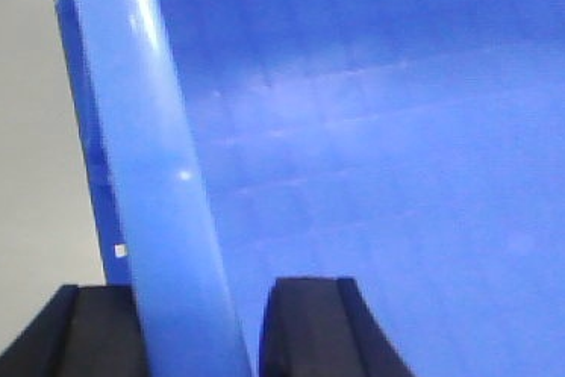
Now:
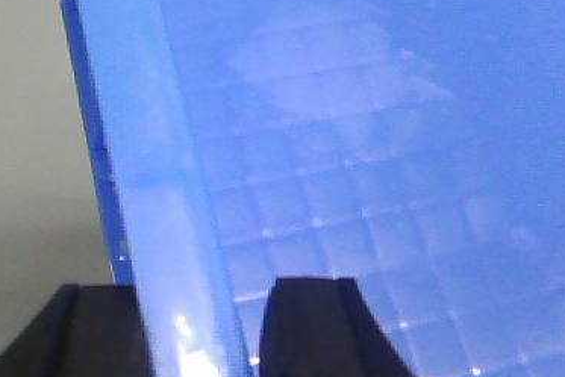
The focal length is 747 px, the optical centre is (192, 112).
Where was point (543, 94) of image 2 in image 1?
[549, 94]
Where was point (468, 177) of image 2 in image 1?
[474, 179]
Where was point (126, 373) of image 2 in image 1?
on the gripper
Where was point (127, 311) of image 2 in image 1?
on the gripper
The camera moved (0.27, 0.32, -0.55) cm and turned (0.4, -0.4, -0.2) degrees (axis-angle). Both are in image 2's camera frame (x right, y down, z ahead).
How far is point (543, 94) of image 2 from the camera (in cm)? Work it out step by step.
In image 1: (549, 94)
Lens distortion: small
Without the rotation = (549, 94) rotated by (-0.4, 0.4, 0.2) degrees = (555, 100)
Shift in x = 555 - 543 = 12 px
Pixels from centre = 555 - 192 = 363 px
Depth = (focal length * move right - pixels from centre * move ahead) / shift = (747 * 0.27 - 363 * (-0.55)) / 12 = (201.69 - (-199.65)) / 12 = 401.34 / 12 = 33.4 cm
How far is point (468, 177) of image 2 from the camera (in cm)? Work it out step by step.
In image 1: (474, 179)
Lens distortion: small
Without the rotation = (474, 179) rotated by (-0.4, 0.4, 0.2) degrees = (480, 185)
Shift in x = 480 - 468 = 12 px
Pixels from centre = 480 - 192 = 288 px
Depth = (focal length * move right - pixels from centre * move ahead) / shift = (747 * 0.27 - 288 * (-0.55)) / 12 = (201.69 - (-158.4)) / 12 = 360.09 / 12 = 30.0 cm
